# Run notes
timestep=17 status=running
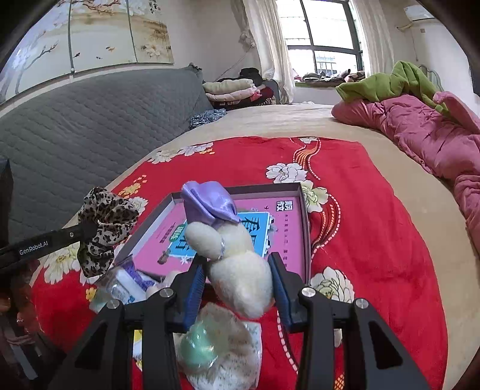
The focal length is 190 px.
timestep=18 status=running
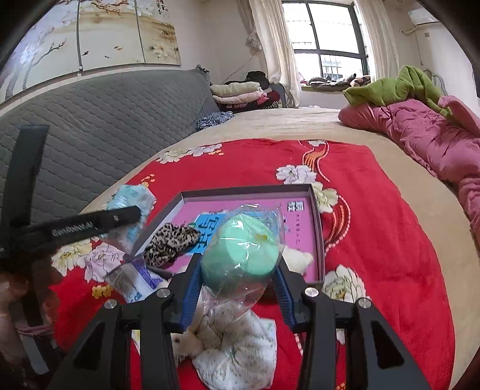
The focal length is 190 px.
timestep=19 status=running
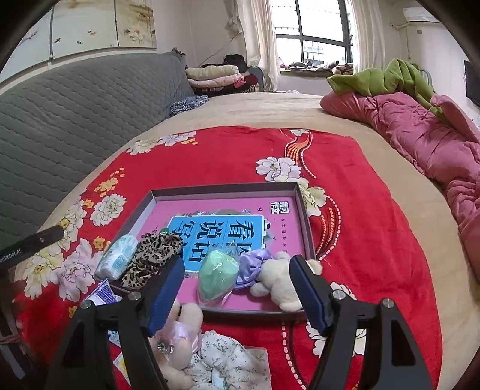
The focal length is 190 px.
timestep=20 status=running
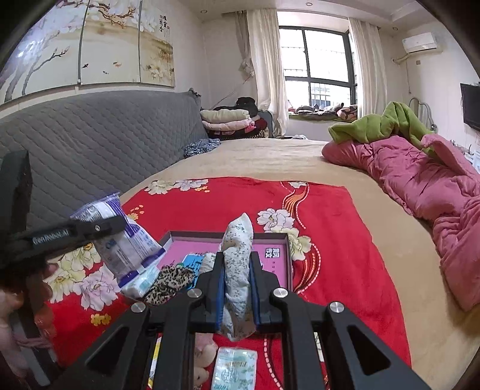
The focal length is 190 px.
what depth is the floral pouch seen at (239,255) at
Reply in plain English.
10 cm or so.
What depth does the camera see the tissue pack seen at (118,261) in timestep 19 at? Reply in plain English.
It's 21 cm away.
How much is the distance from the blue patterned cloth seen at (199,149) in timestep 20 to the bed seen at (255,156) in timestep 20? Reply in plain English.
It's about 52 cm.
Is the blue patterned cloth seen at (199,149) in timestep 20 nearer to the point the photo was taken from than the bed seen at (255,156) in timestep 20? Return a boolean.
False
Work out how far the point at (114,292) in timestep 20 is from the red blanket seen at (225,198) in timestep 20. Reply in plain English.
About 44 cm, straight-line.
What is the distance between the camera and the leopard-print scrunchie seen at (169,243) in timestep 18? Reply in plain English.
That's 27 cm.
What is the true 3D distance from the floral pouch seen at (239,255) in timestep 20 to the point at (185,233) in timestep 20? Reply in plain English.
Just about 37 cm.
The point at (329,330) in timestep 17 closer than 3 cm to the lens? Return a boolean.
False
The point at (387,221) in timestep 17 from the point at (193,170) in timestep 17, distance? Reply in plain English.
Straight line: 51 cm.
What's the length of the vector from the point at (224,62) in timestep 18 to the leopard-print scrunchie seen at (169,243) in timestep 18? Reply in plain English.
Looks like 280 cm.
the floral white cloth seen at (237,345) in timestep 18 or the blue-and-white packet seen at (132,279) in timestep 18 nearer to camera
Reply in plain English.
Looks like the floral white cloth.
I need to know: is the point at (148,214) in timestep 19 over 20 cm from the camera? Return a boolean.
True
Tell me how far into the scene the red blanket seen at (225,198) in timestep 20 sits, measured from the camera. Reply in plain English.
I'd say 61 cm.
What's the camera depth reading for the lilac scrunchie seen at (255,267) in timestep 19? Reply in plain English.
The camera is 19 cm from the lilac scrunchie seen at (255,267) in timestep 19.
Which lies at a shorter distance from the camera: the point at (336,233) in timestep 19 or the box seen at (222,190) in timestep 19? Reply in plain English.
The nearer one is the point at (336,233) in timestep 19.
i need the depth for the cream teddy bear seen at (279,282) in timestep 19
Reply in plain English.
Estimated at 17 cm.
